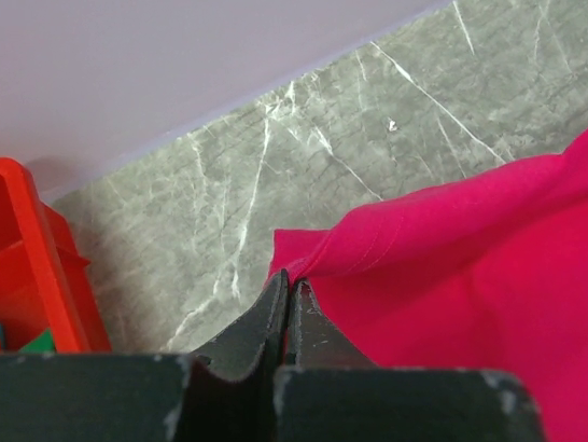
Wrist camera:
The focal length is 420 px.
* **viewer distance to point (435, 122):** 14.2 inches
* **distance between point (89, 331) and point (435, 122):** 12.5 inches
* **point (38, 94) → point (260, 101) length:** 6.9 inches
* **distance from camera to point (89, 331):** 11.8 inches
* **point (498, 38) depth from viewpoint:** 15.1 inches
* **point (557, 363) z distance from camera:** 10.6 inches
